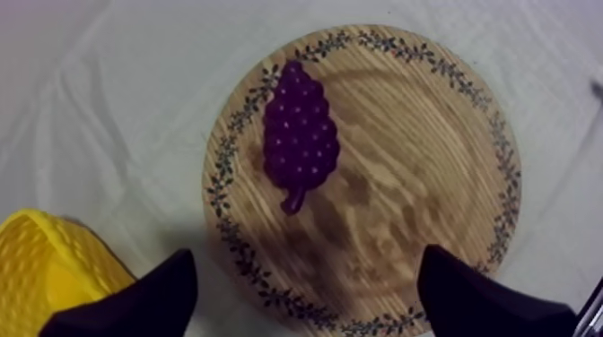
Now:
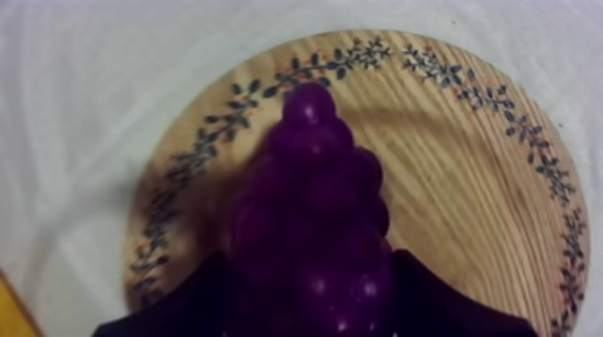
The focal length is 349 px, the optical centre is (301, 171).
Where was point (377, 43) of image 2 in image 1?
[342, 33]
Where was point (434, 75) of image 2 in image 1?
[379, 46]
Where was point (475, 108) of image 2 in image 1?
[407, 60]
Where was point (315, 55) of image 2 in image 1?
[307, 46]
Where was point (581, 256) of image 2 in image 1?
[508, 144]
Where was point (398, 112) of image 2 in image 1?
[361, 71]
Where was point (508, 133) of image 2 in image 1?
[432, 72]
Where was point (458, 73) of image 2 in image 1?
[393, 42]
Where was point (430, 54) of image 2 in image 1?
[374, 34]
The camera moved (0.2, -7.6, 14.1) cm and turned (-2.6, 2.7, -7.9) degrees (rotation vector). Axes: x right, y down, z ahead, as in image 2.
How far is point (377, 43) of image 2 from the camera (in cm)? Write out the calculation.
Same point in image 1: (342, 33)
Lens distortion: too large to triangulate
Depth ≈ 20.9 cm
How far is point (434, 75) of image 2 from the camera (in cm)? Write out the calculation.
Same point in image 1: (379, 46)
Lens distortion: too large to triangulate
Depth ≈ 20.5 cm
